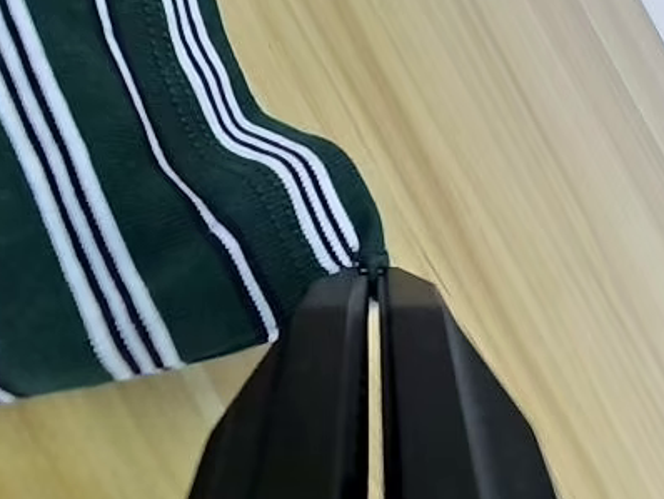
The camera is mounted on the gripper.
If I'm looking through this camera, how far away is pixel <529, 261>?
Roughly 22.5 cm.
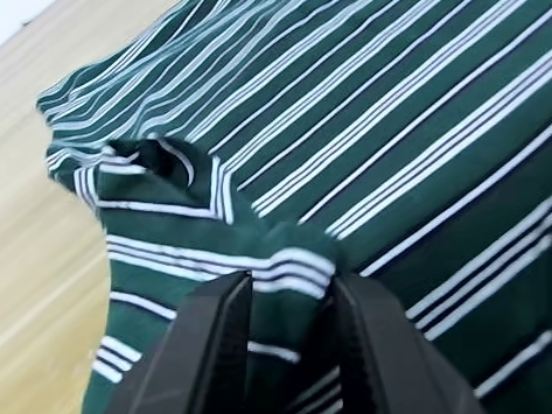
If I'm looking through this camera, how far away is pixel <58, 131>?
Roughly 26.5 cm.
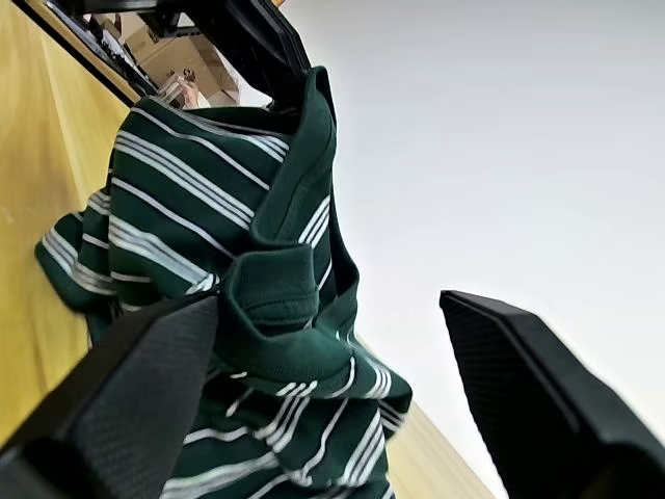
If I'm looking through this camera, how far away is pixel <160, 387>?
Roughly 6.8 cm.
